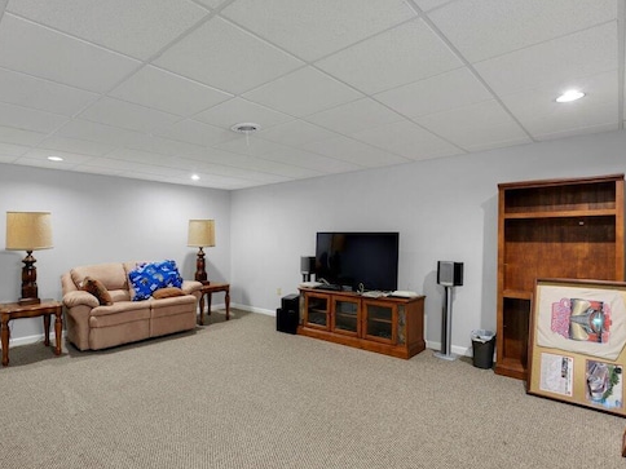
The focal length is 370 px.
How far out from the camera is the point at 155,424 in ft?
8.38

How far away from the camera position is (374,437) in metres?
2.49

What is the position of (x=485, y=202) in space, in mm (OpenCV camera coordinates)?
(1842, -343, 4179)

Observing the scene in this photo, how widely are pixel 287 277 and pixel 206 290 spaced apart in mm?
1329

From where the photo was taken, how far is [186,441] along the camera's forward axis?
235cm

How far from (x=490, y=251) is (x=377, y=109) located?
228 centimetres

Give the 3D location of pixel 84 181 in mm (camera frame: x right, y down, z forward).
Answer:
(-3209, -741, 4978)

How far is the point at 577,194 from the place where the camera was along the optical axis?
3.64 meters

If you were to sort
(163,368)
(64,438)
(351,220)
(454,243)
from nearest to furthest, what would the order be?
(64,438), (163,368), (454,243), (351,220)

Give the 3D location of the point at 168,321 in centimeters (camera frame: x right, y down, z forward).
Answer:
(-193, 115, 476)

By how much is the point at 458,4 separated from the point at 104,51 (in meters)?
1.63

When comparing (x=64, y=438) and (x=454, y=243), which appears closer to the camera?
(x=64, y=438)

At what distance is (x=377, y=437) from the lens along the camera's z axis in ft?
8.17

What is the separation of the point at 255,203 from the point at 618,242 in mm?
4873

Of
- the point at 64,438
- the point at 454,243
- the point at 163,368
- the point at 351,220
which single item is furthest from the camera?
the point at 351,220

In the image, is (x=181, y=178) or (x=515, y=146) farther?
(x=181, y=178)

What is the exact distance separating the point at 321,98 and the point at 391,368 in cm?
273

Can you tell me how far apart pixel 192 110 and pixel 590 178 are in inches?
130

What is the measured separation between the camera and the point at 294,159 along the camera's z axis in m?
4.35

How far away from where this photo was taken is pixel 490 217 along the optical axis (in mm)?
4143

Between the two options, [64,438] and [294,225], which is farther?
[294,225]

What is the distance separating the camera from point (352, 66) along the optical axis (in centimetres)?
205

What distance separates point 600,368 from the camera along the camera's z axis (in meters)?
3.06
